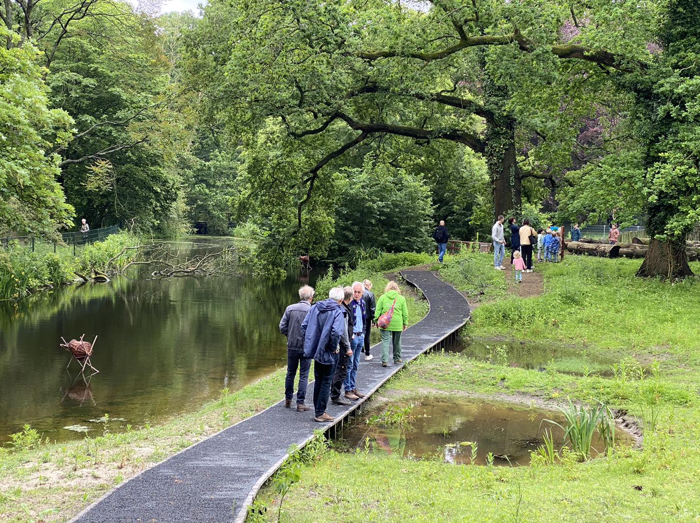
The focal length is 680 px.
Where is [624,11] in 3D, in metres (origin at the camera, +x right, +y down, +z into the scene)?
(7.06, -6.42, 17.56)

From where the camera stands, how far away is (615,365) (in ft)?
37.4

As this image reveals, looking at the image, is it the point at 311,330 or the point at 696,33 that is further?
the point at 696,33

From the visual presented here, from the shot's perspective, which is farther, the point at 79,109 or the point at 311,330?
the point at 79,109

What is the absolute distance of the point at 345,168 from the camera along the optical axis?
3506cm

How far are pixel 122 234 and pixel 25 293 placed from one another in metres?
14.5

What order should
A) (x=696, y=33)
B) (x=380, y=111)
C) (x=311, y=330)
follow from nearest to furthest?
(x=311, y=330)
(x=696, y=33)
(x=380, y=111)

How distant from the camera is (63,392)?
1327cm

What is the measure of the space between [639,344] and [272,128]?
1889 cm

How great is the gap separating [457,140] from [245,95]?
8554 mm

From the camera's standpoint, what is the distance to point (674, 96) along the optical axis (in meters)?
17.9

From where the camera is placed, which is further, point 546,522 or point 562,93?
point 562,93

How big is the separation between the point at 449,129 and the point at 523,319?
10028 mm

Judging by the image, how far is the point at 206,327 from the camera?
69.7 ft

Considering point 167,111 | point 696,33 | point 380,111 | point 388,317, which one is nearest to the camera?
point 388,317

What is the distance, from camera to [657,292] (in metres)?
18.5

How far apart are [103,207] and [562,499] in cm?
4184

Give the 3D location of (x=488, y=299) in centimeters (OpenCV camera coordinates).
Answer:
(413, 114, 2033)

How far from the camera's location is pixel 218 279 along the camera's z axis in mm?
35250

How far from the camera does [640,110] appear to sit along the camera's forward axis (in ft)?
63.4

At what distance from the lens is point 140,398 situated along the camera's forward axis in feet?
42.5

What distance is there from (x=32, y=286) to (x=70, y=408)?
17.0 metres

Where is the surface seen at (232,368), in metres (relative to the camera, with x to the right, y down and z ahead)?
(-2.72, 2.48, 15.84)
